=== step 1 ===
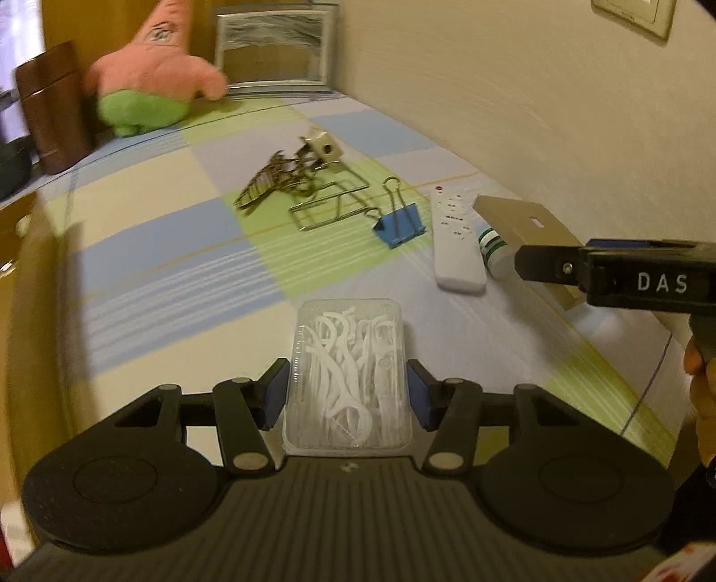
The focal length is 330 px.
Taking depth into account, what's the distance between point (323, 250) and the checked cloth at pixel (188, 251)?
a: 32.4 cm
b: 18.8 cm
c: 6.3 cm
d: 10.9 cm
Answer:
d: 10.9 cm
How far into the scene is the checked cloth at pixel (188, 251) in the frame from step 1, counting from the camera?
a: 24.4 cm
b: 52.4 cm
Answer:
a: 24.4 cm
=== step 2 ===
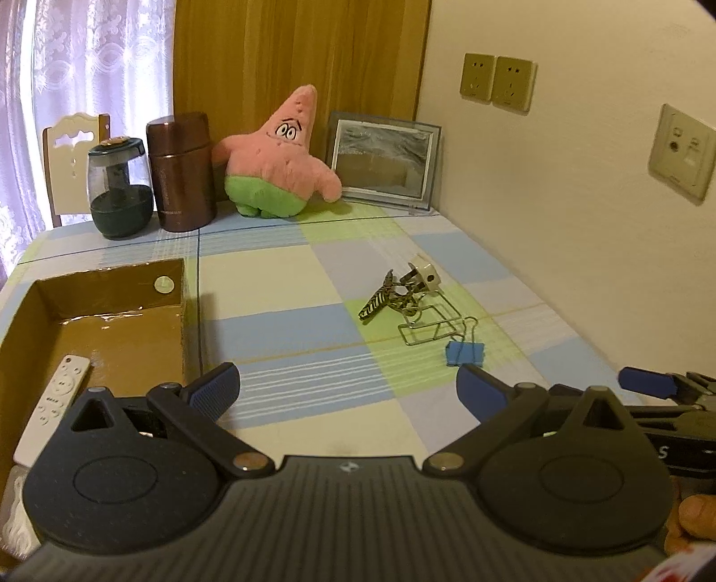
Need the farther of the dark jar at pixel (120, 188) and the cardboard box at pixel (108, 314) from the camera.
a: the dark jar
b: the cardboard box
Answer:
a: the dark jar
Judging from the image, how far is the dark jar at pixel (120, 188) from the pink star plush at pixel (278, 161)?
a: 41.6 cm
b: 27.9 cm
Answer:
b: 27.9 cm
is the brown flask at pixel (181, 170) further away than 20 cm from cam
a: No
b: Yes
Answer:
b: Yes
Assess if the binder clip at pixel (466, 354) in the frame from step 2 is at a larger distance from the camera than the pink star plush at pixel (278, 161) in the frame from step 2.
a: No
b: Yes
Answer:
a: No
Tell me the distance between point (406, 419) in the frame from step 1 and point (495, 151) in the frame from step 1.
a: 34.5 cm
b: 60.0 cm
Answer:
a: 34.5 cm
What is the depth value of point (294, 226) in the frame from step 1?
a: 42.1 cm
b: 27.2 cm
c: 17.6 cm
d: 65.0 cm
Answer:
b: 27.2 cm
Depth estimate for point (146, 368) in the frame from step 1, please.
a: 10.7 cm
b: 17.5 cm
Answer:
b: 17.5 cm
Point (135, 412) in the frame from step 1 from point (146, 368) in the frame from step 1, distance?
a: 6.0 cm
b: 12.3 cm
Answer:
b: 12.3 cm
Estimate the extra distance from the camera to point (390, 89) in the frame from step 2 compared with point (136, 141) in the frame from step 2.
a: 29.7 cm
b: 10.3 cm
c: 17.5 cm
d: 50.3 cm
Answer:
c: 17.5 cm
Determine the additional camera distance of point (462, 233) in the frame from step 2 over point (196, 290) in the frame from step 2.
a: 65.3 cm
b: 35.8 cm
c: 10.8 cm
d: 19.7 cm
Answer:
d: 19.7 cm
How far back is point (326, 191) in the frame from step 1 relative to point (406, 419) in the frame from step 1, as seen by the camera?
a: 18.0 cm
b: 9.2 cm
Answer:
a: 18.0 cm
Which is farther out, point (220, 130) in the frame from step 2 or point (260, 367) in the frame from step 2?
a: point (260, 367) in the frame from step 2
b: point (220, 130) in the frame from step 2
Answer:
b: point (220, 130) in the frame from step 2
